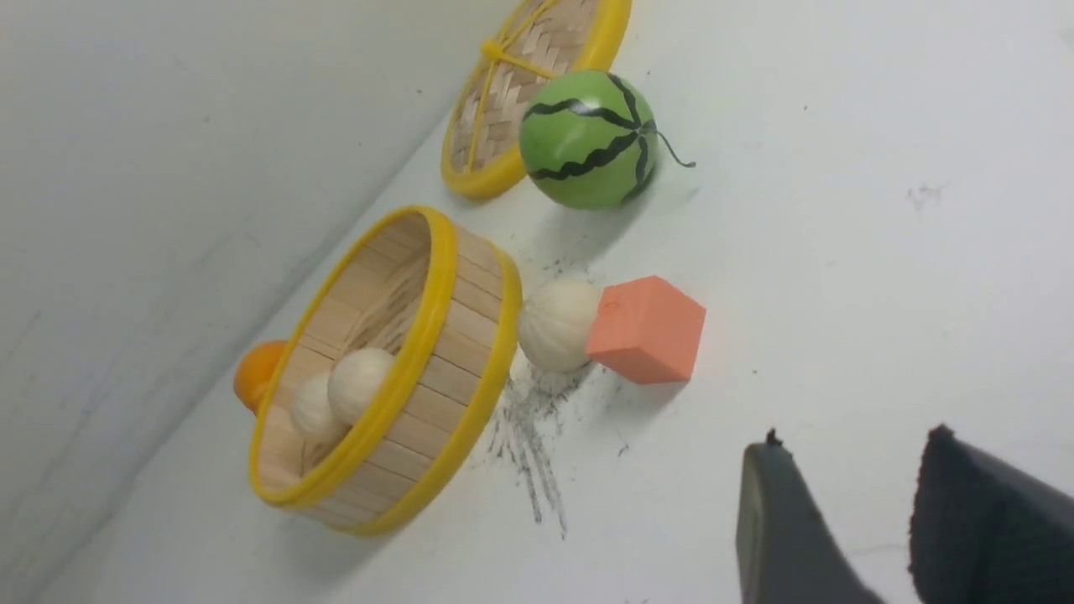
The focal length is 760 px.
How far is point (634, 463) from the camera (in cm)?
34.1
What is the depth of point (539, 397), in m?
0.423
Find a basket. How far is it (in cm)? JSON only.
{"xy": [397, 309], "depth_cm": 56.0}
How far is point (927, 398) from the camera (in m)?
0.250
